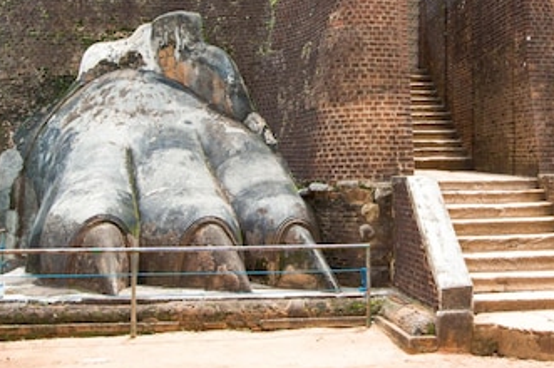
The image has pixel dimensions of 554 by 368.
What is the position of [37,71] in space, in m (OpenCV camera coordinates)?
(-4.09, -1.95, 14.30)

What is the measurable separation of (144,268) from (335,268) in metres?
2.15

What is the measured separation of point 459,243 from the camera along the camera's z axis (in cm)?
838

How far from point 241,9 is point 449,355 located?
713 centimetres

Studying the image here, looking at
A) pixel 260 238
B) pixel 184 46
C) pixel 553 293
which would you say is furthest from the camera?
pixel 184 46

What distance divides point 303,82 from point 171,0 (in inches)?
164

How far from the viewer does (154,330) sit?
8227 millimetres

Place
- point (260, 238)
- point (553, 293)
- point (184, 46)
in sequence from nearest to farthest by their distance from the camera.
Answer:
1. point (553, 293)
2. point (260, 238)
3. point (184, 46)

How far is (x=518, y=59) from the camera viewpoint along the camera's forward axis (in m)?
9.78

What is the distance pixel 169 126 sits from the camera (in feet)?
34.4

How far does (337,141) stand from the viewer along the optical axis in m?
9.62

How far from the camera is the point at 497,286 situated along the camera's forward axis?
7.88 m

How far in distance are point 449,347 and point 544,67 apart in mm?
4090

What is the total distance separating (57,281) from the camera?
879 centimetres

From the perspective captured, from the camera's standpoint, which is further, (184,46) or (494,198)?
(184,46)

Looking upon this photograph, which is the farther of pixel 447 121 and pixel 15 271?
pixel 447 121

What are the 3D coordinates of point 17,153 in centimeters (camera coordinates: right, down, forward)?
(-406, -51, 1325)

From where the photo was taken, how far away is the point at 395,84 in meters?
9.57

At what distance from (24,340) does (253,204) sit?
2.78 meters

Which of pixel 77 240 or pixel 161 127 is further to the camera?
pixel 161 127

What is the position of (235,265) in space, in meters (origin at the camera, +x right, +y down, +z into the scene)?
(-0.43, 0.85, 8.77)

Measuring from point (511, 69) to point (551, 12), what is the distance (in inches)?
33.8

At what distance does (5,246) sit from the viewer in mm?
12119
